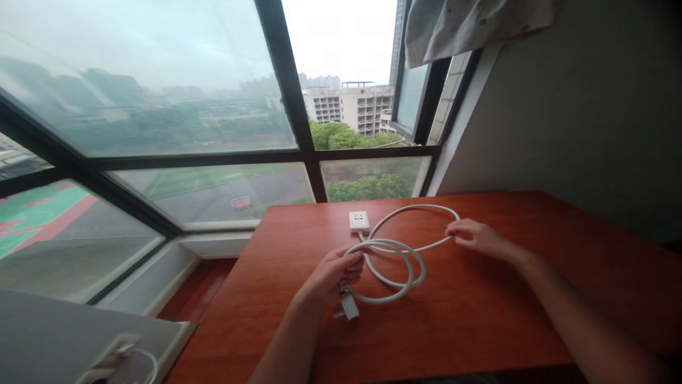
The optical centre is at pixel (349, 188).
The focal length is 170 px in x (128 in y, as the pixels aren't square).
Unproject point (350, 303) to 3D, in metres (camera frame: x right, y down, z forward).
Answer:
(0.002, 0.256, 0.283)

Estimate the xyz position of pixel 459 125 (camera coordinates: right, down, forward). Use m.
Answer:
(0.368, -0.280, 0.565)

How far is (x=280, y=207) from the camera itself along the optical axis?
59.0cm

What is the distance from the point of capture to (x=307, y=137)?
600 mm

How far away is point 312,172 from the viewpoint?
2.365 feet

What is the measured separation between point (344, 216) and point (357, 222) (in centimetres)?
9.3

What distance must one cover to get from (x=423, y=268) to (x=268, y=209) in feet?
1.657

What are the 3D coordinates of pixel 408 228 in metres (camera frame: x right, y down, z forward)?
(0.167, 0.150, 0.482)

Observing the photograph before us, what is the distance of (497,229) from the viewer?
0.457 meters

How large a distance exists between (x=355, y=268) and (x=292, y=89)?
632 mm

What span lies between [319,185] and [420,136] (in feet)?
1.667

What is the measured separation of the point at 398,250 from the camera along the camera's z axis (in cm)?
31.3

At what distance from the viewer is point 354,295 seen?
0.305 meters

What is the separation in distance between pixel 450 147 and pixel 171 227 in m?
1.533

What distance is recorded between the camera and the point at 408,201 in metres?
0.646

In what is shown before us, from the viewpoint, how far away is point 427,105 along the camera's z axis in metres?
0.598

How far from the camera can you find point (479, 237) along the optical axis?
33.7 centimetres

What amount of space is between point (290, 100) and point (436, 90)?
0.479m
